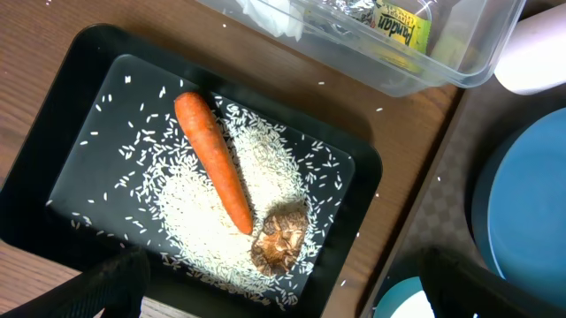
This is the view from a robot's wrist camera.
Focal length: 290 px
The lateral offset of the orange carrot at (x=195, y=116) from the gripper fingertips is 7.4 centimetres left.
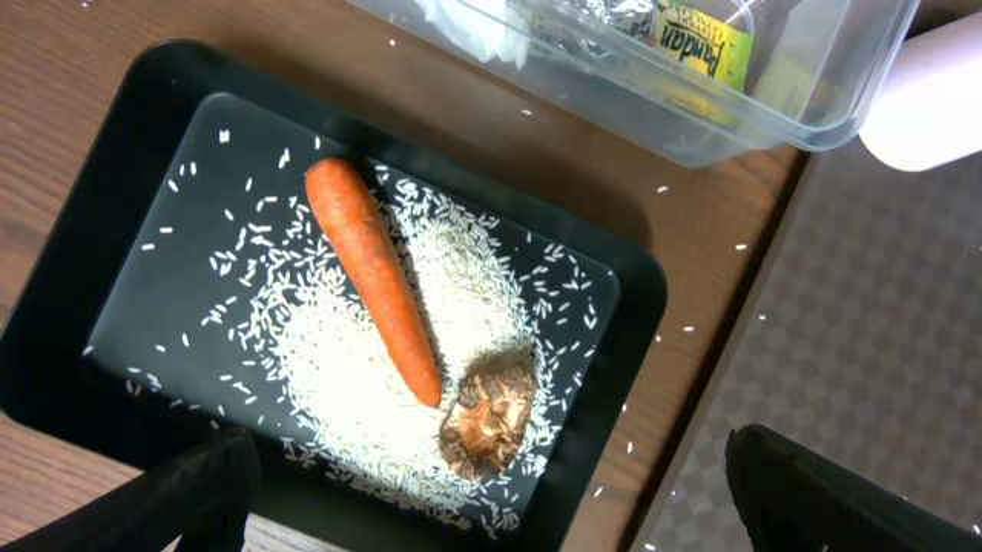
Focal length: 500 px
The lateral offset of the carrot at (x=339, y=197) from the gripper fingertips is 7.3 centimetres left.
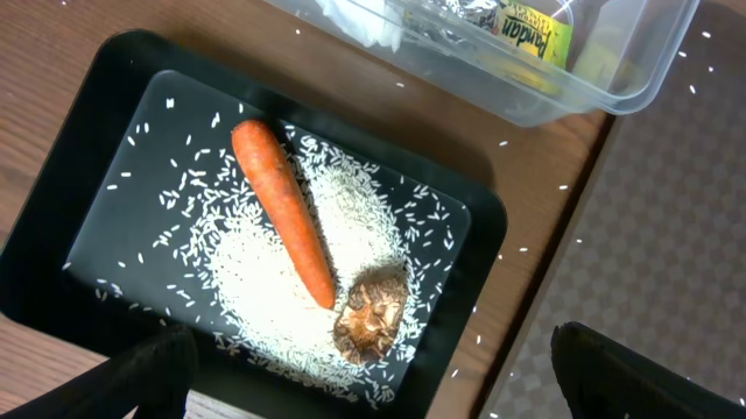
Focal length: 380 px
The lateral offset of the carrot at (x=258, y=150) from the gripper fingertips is 7.3 centimetres left.
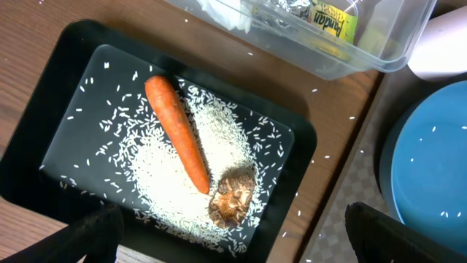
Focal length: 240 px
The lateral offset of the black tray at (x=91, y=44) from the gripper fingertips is 15.5 centimetres left.
